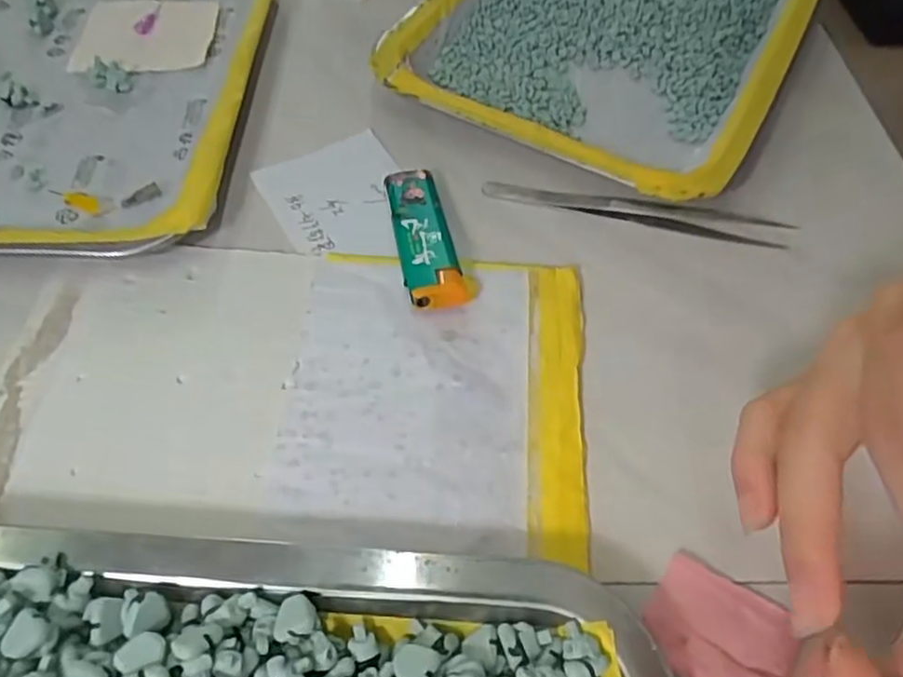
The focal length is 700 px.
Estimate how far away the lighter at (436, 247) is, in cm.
29.7
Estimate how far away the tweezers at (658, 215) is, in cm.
32.0
